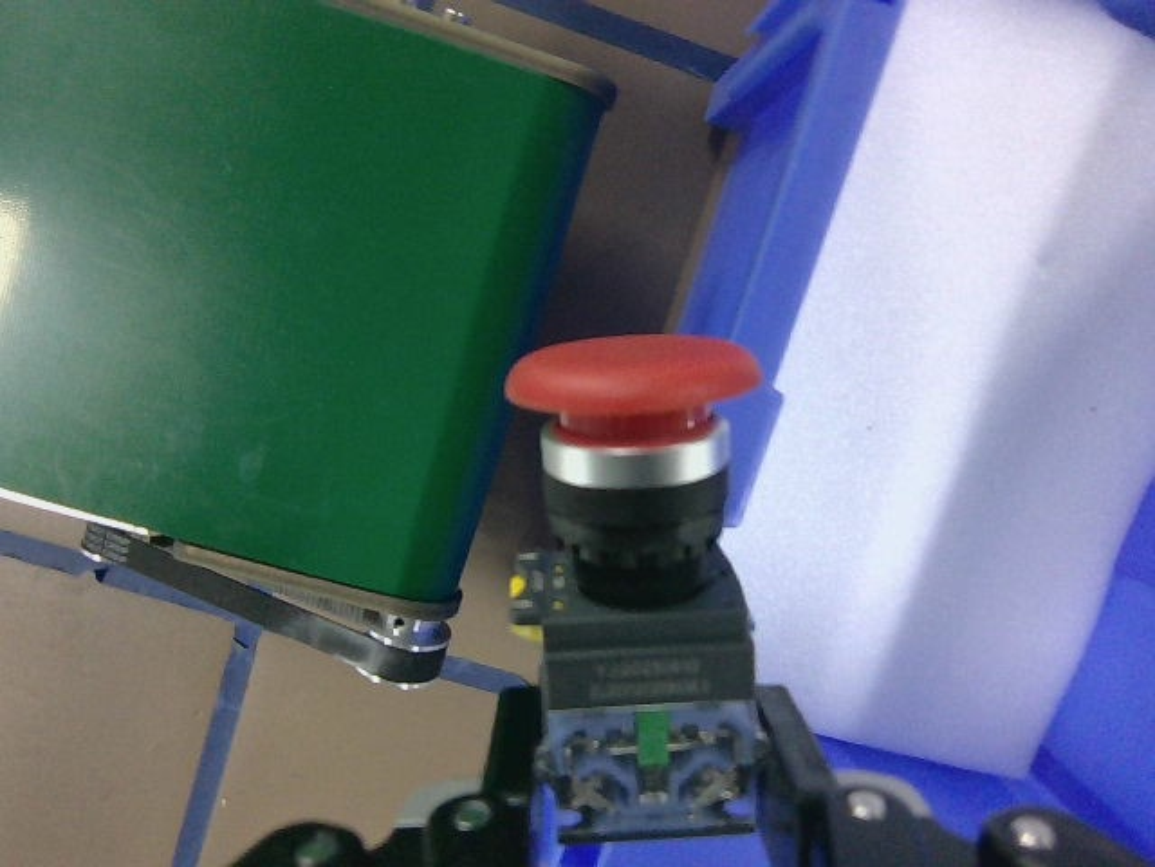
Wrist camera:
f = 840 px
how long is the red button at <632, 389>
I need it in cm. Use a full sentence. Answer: Measured end to end, the red button at <632, 389> is approximately 3.7cm.
